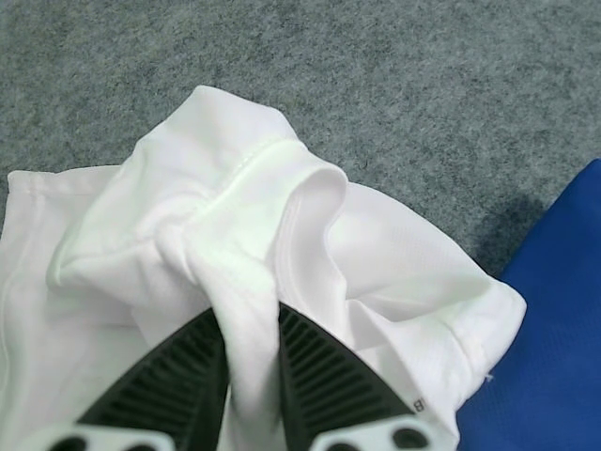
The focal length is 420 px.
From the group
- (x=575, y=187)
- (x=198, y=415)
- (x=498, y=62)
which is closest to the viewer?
(x=198, y=415)

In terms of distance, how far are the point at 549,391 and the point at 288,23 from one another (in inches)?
9.37

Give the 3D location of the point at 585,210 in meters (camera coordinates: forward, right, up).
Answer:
(0.179, 0.118, 0.006)

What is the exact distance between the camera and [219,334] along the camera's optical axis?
0.111 metres

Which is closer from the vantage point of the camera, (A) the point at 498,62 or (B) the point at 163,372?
(B) the point at 163,372

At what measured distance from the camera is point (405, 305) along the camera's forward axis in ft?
0.521

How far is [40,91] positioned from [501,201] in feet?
0.950

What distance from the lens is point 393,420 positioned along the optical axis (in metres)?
0.080

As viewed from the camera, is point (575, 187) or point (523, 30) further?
point (523, 30)

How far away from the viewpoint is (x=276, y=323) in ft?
0.390

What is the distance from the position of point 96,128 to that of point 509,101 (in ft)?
0.783

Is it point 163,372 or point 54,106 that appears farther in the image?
point 54,106

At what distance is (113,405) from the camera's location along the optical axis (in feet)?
0.270

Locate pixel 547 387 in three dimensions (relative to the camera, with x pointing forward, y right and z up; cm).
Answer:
(15.5, 8.8, -5.9)

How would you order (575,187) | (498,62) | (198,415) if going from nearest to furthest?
(198,415) → (575,187) → (498,62)

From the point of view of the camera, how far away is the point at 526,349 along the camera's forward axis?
0.528 ft

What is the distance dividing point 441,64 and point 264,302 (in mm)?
185

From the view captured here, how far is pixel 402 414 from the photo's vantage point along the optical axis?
8.2cm

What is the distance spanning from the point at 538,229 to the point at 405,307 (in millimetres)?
79

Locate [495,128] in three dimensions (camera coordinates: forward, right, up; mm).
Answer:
(220, 98, 51)

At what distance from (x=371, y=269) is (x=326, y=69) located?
5.42 inches

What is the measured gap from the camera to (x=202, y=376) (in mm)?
94

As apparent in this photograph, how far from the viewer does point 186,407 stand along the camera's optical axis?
86 millimetres
